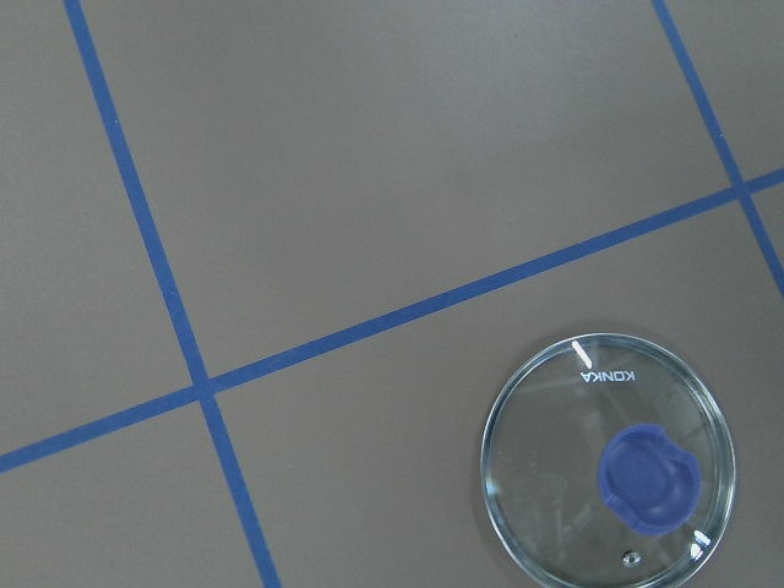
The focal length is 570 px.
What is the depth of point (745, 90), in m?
0.426
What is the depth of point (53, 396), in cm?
35.1
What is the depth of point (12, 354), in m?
0.352
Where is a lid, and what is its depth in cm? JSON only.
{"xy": [608, 459], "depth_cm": 34.3}
